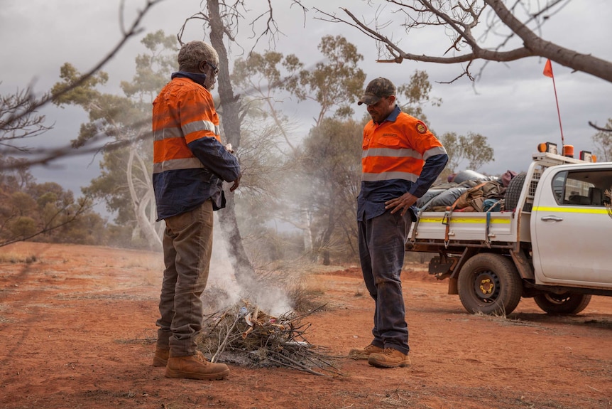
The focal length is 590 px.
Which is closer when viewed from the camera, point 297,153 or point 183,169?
point 183,169

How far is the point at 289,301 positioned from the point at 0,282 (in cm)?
643

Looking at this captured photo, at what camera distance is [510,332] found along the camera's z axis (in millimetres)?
6816

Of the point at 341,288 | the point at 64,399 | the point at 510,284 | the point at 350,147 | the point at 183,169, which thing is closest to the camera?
the point at 64,399

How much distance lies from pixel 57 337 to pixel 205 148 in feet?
9.54

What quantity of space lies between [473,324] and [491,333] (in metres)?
0.76

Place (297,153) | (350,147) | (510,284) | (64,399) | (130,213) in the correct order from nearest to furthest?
(64,399) < (510,284) < (297,153) < (350,147) < (130,213)

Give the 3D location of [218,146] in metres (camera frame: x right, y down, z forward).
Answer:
(-0.56, -0.37, 3.75)

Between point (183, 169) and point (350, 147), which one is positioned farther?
point (350, 147)

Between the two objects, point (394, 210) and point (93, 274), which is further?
point (93, 274)

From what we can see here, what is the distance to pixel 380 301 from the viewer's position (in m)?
4.66

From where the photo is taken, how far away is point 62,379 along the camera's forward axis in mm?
3711

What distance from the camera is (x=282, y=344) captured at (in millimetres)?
4488

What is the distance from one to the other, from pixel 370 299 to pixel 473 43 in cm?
848

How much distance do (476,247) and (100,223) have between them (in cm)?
3014

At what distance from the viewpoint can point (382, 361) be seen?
4.43 metres

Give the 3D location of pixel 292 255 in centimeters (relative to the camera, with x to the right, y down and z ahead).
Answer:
(-21, 78, 905)

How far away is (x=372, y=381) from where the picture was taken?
399cm

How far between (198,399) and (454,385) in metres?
1.79

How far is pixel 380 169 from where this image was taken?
4.72m

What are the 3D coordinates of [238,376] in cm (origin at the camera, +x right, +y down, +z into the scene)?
(-46, 116, 395)

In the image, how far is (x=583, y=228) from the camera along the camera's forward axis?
7.25 metres

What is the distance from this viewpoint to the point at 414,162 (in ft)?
15.6
